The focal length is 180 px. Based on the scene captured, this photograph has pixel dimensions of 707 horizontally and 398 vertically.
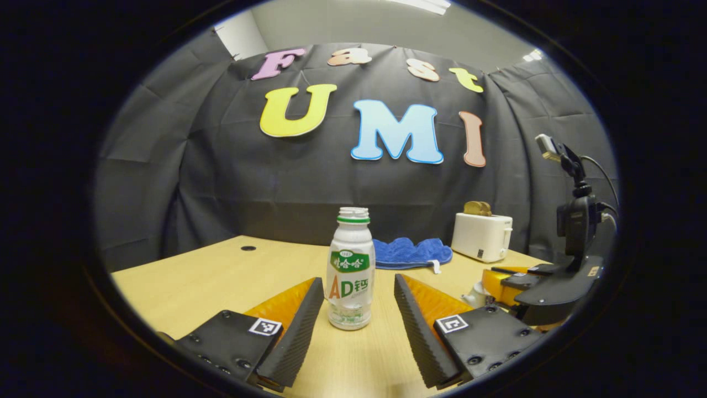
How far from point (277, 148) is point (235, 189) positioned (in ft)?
0.905

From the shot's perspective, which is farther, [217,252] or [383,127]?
[383,127]

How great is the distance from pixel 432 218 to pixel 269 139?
77.9cm

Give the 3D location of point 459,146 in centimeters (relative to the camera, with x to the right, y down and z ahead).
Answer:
(48.4, -29.0, 67.3)

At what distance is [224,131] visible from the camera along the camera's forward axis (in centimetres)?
64.1

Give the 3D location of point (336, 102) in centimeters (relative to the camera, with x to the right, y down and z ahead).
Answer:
(-7.7, -49.8, 66.1)

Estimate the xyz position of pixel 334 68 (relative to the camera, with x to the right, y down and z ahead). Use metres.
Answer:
(-0.100, -0.789, 0.664)

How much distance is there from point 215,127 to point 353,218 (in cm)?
98.1

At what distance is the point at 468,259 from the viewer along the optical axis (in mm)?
492

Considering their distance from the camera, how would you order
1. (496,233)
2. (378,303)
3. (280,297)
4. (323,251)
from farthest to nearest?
1. (323,251)
2. (496,233)
3. (378,303)
4. (280,297)

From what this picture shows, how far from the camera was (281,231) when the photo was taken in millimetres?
651

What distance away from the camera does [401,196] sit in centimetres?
66.1

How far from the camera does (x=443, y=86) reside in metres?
0.678

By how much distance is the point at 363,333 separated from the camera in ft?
0.639

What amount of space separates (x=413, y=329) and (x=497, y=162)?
3.286 feet

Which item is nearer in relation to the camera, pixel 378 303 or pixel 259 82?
pixel 378 303

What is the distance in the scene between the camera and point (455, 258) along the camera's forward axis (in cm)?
51.3

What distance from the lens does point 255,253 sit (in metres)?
0.508

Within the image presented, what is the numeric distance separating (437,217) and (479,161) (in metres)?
0.394

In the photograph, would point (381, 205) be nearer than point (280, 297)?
No

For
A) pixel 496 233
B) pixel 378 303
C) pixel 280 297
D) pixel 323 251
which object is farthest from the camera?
pixel 323 251

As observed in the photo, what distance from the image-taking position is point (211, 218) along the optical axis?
0.634m

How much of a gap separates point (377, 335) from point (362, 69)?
3.631 ft
